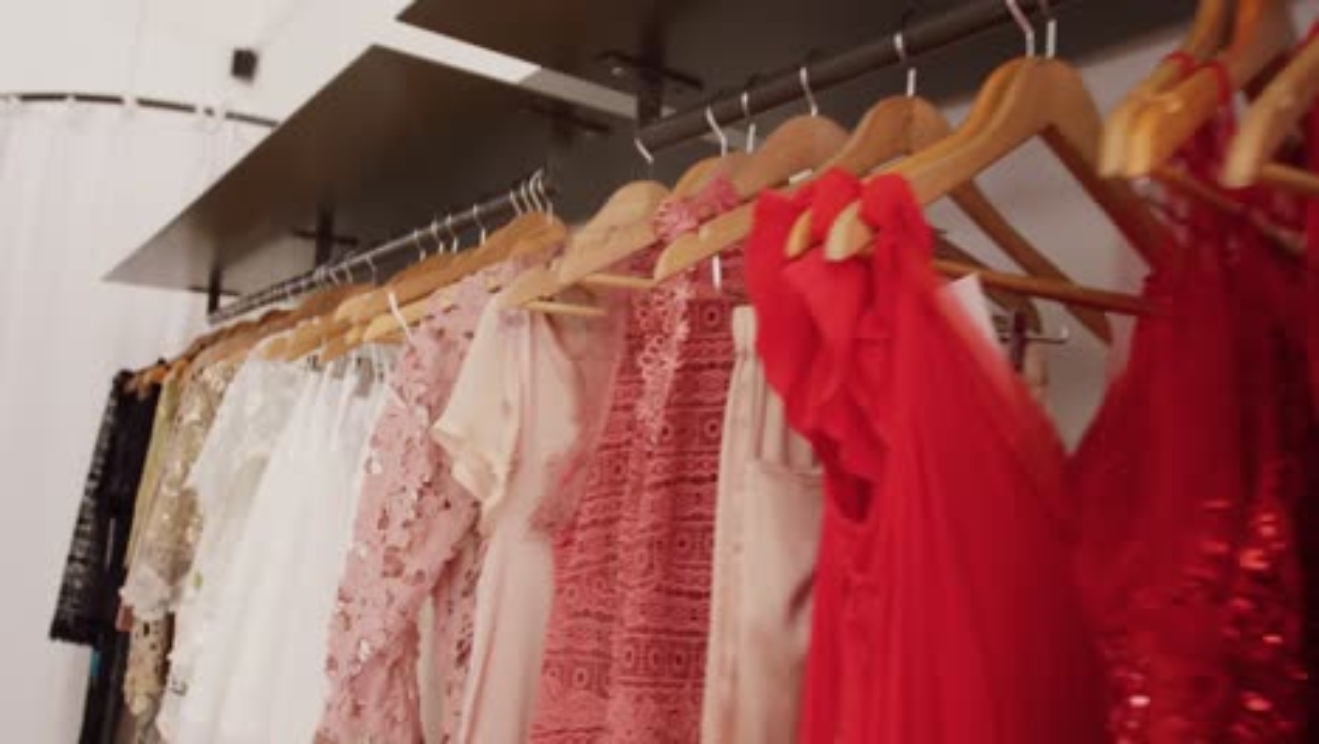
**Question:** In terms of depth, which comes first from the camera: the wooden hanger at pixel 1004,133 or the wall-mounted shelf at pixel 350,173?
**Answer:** The wooden hanger is nearer.

